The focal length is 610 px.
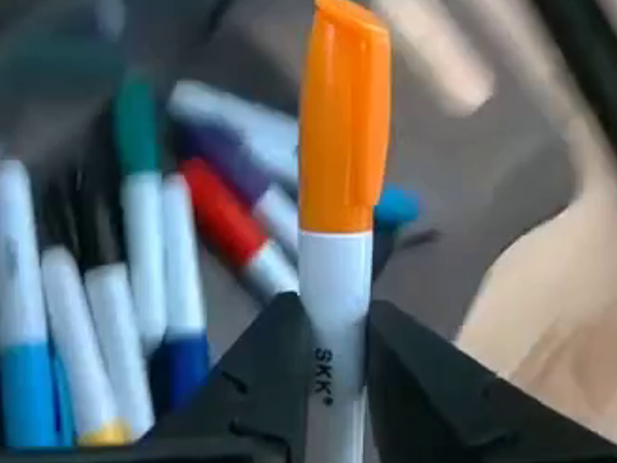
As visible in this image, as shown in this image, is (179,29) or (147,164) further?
(179,29)

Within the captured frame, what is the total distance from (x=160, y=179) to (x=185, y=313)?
1.90 inches

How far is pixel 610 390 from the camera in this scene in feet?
1.120

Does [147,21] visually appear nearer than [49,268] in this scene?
No

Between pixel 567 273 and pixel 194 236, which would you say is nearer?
pixel 194 236

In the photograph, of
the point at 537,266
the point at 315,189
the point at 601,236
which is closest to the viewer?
the point at 315,189

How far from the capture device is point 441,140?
1.033 ft

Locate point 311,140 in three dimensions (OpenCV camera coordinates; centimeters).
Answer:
(0.0, -1.4, 9.3)

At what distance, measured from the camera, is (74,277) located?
7.19 inches

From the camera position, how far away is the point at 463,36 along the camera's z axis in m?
0.351

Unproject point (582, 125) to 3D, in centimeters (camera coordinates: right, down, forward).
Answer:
(18.0, -7.0, 40.4)

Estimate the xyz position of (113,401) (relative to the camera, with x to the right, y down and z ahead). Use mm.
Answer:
(-57, 50, 176)

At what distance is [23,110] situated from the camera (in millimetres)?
188

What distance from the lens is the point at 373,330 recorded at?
0.094 metres

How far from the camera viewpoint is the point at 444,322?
28.1 cm

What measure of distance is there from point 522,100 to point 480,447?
0.344m

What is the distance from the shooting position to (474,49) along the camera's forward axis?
13.95 inches

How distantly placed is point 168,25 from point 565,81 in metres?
0.286

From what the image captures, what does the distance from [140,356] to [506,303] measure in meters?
0.195

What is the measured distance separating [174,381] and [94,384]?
0.026 metres

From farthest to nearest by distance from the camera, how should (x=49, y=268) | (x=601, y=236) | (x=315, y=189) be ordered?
(x=601, y=236) > (x=49, y=268) > (x=315, y=189)

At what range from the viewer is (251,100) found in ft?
0.808
